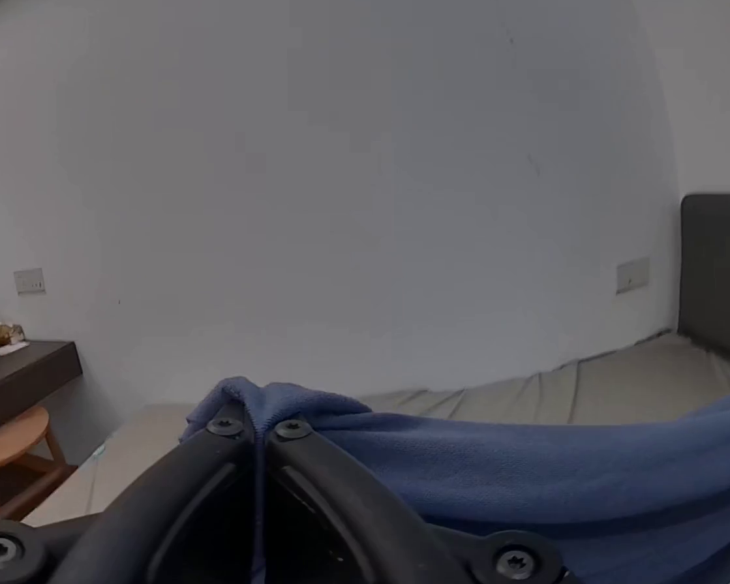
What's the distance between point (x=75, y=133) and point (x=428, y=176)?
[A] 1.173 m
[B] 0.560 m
[A] 1.173 m
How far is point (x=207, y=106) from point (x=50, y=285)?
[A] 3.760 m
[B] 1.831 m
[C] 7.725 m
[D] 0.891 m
[D] 0.891 m
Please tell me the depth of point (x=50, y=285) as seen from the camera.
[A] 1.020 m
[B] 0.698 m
[A] 1.020 m
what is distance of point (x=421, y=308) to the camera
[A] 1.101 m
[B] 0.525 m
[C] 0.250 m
[A] 1.101 m
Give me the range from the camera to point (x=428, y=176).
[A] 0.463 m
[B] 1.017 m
[B] 1.017 m
